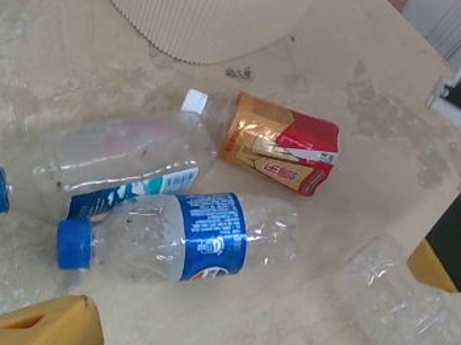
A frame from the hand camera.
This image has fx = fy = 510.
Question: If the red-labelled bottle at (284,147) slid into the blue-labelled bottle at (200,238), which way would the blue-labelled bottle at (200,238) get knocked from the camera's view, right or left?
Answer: left

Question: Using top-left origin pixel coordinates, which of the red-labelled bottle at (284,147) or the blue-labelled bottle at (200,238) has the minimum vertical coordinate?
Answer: the red-labelled bottle

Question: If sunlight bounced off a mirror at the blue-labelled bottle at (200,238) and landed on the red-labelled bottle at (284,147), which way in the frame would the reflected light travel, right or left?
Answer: right

